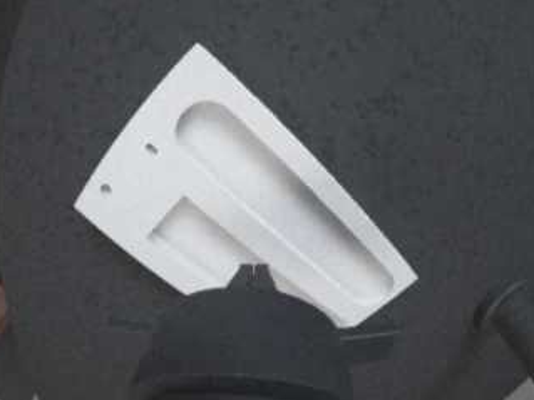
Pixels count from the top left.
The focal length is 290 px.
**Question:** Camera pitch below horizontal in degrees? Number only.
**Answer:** 66

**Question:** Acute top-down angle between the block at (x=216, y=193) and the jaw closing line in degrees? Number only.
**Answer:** 46

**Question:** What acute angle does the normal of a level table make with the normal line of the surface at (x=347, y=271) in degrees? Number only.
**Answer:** 0

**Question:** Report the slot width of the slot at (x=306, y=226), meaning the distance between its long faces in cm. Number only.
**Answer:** 3.4

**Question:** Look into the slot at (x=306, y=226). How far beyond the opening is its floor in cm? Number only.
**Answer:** 0.8

